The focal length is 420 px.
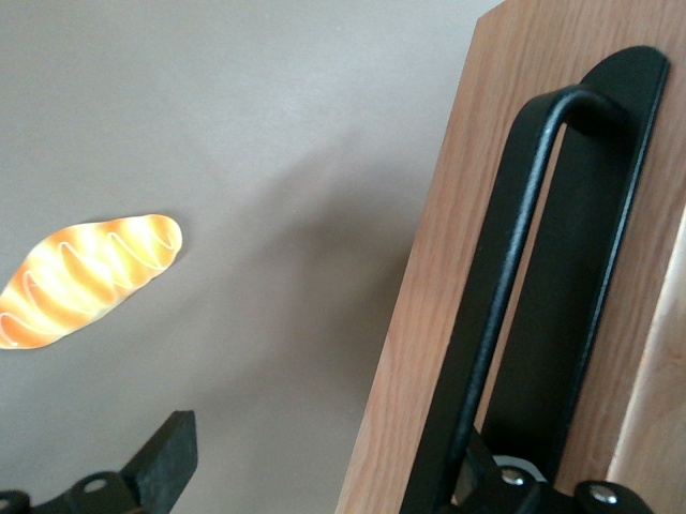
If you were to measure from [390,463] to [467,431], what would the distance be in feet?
0.273

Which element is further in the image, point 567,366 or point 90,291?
point 90,291

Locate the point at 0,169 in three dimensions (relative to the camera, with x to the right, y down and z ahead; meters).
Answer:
(-0.232, -0.063, 0.278)

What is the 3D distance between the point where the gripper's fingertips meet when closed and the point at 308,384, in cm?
21.8

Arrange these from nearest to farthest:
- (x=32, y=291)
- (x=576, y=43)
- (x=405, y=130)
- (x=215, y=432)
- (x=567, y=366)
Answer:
(x=567, y=366), (x=576, y=43), (x=32, y=291), (x=215, y=432), (x=405, y=130)

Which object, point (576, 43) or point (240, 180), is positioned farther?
point (240, 180)

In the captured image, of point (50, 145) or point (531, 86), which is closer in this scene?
point (531, 86)

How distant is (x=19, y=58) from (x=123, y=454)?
0.293 metres

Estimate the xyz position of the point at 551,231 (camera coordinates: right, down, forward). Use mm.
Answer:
(67, -10, 135)

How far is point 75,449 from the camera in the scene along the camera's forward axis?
0.312 m

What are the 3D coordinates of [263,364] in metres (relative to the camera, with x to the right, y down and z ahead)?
(-0.071, 0.087, 0.357)

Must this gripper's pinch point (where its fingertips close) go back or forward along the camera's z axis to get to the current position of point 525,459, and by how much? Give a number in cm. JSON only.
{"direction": "back", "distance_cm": 3.7}

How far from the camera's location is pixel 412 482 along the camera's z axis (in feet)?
0.396

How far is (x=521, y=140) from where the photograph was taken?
0.113 meters

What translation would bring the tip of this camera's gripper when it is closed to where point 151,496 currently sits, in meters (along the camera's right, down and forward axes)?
(-0.041, 0.011, -0.051)

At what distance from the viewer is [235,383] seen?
1.147 ft

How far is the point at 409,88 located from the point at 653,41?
0.902 feet

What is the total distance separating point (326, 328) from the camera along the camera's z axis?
0.374 meters

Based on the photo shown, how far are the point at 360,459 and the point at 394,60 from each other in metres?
0.327

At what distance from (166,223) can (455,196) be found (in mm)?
217

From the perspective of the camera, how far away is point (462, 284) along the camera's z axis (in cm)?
16.7

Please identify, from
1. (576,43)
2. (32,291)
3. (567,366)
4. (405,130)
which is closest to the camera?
(567,366)

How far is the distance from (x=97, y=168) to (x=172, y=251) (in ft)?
0.260

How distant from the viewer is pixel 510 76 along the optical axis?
0.169 m

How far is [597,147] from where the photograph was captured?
5.02 inches

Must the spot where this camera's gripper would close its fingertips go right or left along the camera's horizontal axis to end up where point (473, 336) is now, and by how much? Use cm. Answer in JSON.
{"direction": "right", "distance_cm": 4.6}

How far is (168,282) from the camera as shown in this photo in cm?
32.2
